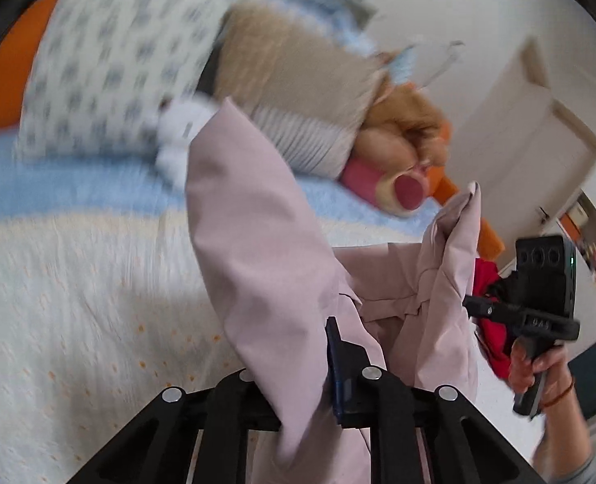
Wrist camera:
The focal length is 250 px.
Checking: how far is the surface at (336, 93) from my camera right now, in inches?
17.3
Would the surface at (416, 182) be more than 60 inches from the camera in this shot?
no
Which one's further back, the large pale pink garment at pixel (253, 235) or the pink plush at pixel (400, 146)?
pink plush
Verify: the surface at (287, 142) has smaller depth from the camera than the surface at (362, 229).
yes
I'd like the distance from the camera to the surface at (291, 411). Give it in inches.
2.7
